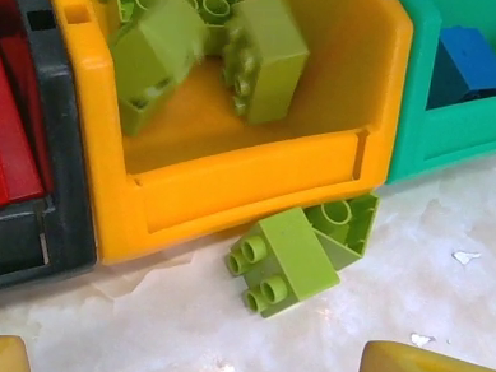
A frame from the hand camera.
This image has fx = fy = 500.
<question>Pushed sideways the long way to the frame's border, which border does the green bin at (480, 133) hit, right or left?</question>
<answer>Left.</answer>
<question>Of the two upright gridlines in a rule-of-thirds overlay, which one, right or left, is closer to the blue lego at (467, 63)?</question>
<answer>Right.</answer>
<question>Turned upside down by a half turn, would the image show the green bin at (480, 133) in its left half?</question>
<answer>Yes.</answer>
